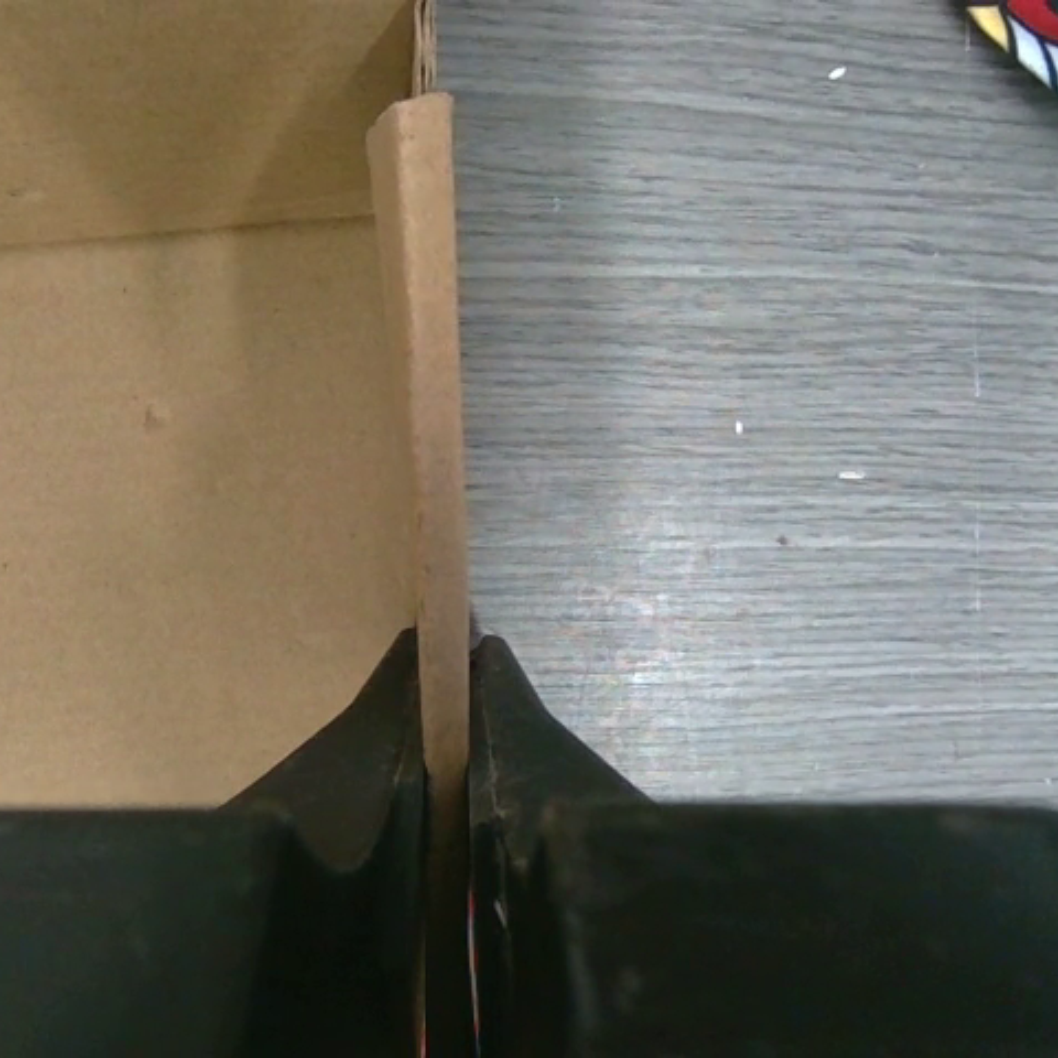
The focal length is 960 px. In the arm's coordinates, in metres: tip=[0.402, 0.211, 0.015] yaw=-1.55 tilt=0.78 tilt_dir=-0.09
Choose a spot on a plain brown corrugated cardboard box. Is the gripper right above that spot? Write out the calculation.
Plain brown corrugated cardboard box: at (7, 479)
Where the gripper would land: (444, 650)
Gap right in the image: about -0.065 m
Gap up in the image: about 0.027 m
Image right, in the arm's axes = (cos(yaw), sin(yaw)) = (cos(-1.55), sin(-1.55)) = (0.021, -1.000)
Image up, in the arm's axes = (-sin(yaw), cos(yaw)) = (1.000, 0.021)
Move = gap right * image right + gap up * image up = -0.065 * (0.021, -1.000) + 0.027 * (1.000, 0.021) = (0.026, 0.066) m
New position = tip + move = (0.402, 0.211) + (0.026, 0.066) = (0.428, 0.277) m
Length of the move = sqrt(0.026^2 + 0.066^2) = 0.071 m
Lined up (within 0.02 m)? 0.071 >= 0.02, so no
